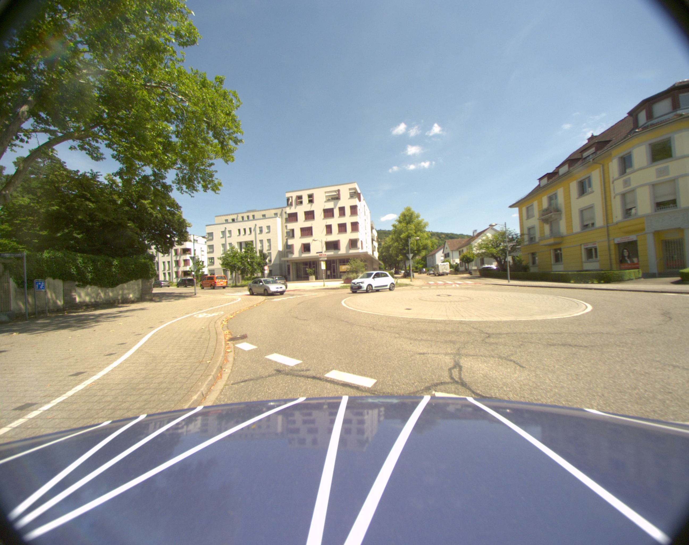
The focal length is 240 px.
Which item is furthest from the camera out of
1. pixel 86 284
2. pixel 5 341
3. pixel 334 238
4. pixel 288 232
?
pixel 288 232

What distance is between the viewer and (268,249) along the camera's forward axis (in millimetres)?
52114

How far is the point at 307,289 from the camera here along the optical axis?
26.1 metres

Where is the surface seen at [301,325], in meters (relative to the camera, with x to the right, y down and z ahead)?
(-1.45, 1.67, 7.99)

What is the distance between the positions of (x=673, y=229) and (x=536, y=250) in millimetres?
14855

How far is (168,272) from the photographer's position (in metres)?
62.3

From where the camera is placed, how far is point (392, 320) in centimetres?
806

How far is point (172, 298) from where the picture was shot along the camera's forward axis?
67.1ft

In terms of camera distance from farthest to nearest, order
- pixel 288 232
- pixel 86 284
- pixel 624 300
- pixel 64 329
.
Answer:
pixel 288 232
pixel 86 284
pixel 624 300
pixel 64 329

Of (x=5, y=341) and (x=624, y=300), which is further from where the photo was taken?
(x=624, y=300)

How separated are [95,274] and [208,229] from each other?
4432 cm

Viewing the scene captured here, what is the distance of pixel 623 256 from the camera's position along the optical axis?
2051 cm

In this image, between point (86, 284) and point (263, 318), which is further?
point (86, 284)

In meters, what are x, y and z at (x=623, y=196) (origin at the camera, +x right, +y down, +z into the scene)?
(22.53, -6.38, 19.64)

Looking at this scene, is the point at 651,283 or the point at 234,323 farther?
the point at 651,283

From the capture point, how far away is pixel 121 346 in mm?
6114

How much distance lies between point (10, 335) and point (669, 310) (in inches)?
868

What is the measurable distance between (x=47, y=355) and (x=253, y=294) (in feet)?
50.8

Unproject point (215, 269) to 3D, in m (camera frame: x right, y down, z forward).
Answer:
(-29.60, -1.36, 55.03)

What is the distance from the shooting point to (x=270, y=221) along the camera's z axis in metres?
52.0

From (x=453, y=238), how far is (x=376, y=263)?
28539 mm

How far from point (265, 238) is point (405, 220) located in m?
29.3

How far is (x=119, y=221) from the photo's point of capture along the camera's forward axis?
716 inches
